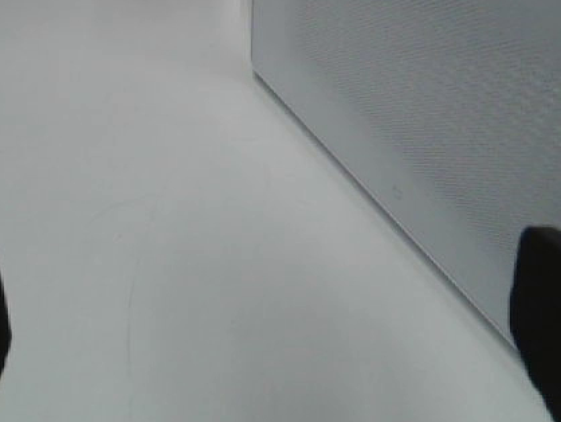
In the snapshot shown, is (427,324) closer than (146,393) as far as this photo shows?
No

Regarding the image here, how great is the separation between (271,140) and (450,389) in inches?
8.60

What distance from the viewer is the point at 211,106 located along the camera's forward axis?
20.89 inches

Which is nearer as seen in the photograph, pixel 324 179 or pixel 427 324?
pixel 427 324

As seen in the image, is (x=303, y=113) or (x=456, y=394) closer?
(x=456, y=394)

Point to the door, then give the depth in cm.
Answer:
(466,85), 34.3 cm

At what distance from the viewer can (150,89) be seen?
0.541 meters

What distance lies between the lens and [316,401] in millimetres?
394

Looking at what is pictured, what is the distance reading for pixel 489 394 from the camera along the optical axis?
1.317 ft

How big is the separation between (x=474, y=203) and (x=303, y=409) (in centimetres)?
15.2

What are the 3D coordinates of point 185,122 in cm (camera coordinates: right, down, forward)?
(-7.5, -7.0, 52.0)

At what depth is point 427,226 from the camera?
43.4cm

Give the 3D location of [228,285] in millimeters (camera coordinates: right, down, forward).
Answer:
(-34, 48, 435)

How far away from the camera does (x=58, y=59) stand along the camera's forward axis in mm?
558

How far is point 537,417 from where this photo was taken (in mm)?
396

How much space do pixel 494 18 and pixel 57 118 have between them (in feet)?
1.141

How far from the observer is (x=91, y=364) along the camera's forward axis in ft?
1.314

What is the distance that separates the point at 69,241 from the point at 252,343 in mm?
145
